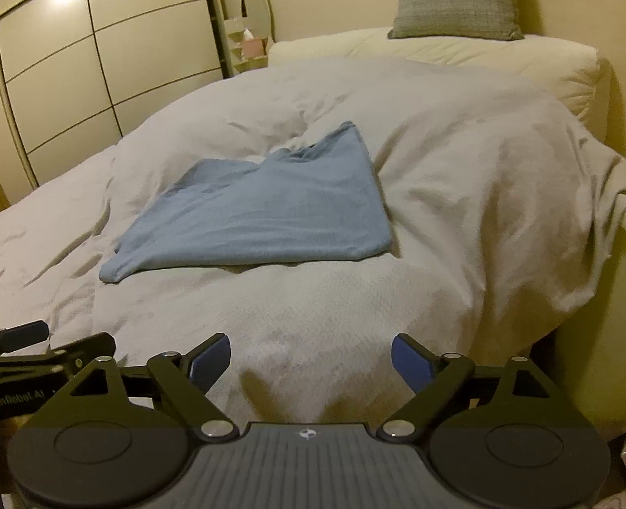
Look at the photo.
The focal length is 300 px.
* **dist the point at (489, 183) to the point at (533, 281) (mm):** 116
* **front-most of the point at (83, 349), the point at (174, 238):** point at (83, 349)
* **the point at (235, 163) range from camera (mm):** 436
* **Euclidean the point at (83, 349)–the point at (360, 239) (mm):** 216
